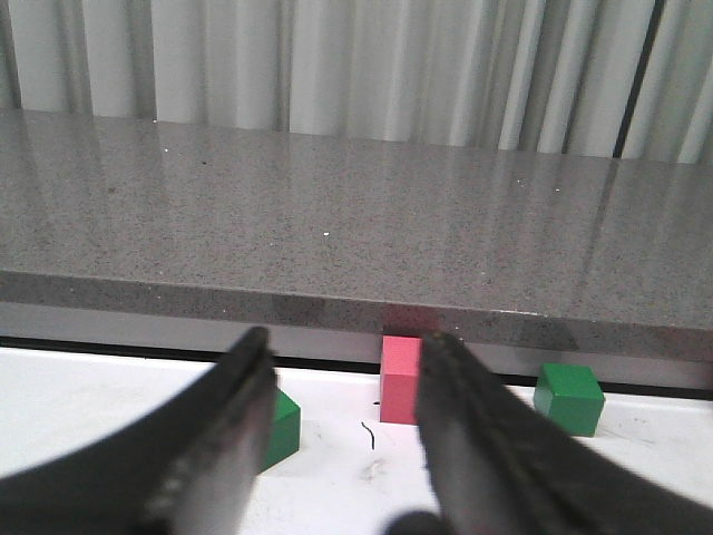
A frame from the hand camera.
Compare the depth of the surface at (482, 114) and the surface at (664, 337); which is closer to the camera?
surface at (664, 337)
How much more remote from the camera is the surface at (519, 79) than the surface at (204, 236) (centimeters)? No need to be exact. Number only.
41
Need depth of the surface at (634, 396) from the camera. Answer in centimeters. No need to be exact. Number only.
60
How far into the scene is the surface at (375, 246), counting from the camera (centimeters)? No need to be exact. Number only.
67
